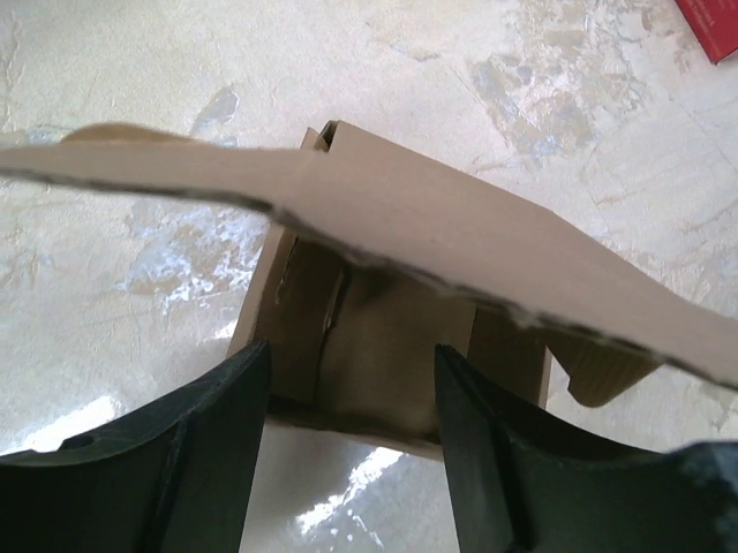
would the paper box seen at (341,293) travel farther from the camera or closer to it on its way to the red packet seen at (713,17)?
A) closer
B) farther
B
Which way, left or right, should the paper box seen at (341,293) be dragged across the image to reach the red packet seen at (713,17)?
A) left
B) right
B
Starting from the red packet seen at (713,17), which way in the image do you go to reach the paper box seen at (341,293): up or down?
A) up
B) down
B
